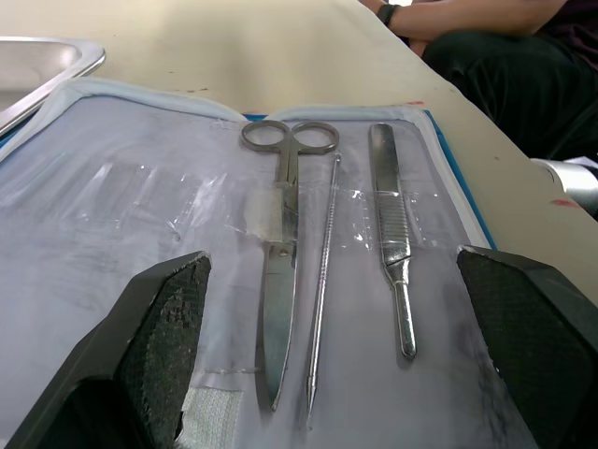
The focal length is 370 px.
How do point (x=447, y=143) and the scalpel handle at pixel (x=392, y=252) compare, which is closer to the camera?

The scalpel handle at pixel (x=392, y=252).

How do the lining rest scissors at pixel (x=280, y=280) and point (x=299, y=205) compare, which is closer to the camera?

The lining rest scissors at pixel (x=280, y=280).

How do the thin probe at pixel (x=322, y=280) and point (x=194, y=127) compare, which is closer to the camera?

The thin probe at pixel (x=322, y=280).

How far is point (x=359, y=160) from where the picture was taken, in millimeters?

151 mm.

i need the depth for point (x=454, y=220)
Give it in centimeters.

12 cm.

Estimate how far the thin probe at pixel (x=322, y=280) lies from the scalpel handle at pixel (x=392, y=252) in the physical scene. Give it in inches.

1 in.

